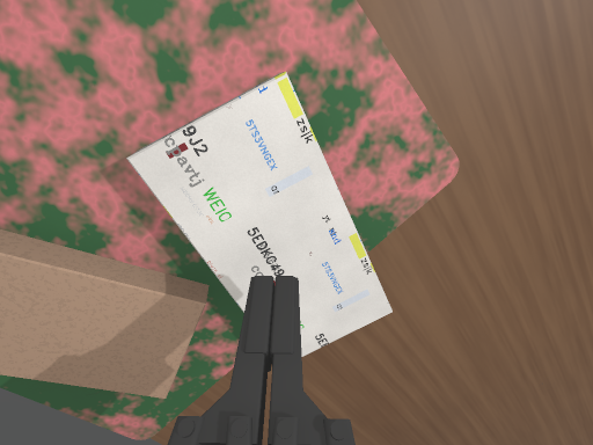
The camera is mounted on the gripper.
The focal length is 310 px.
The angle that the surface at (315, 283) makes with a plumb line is 90 degrees.
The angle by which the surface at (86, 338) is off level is 0 degrees.
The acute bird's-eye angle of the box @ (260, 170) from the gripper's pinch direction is 64 degrees.
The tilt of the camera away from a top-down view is 26 degrees.
